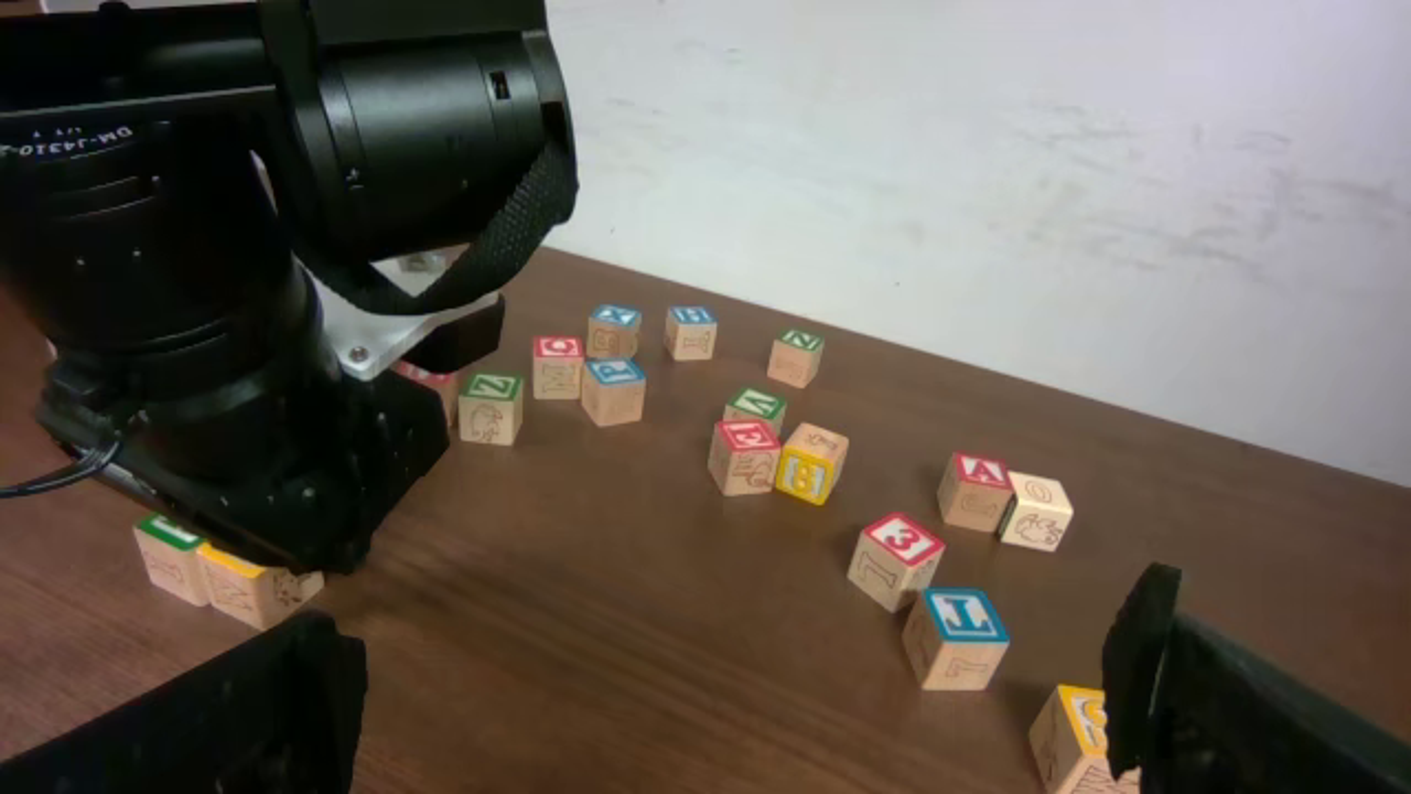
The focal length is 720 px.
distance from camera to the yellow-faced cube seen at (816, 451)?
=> 400 mm.
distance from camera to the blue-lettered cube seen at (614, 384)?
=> 435 mm.
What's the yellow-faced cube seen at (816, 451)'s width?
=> 33 mm.
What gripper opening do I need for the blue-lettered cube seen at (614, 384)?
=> 38 mm.
